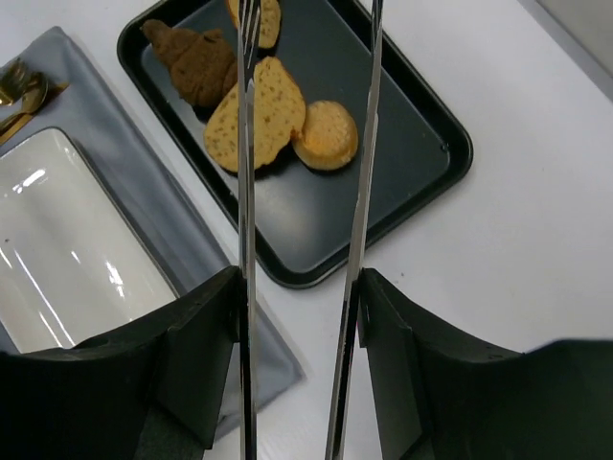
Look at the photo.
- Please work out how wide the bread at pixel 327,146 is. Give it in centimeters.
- ~5.5 centimeters
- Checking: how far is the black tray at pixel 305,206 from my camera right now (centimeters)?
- ~38.8 centimeters
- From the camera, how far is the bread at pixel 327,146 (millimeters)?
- ~356 millimeters
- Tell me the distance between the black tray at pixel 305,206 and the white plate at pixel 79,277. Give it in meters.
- ~0.236 meters
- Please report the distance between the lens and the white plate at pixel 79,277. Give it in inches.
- ~14.7 inches
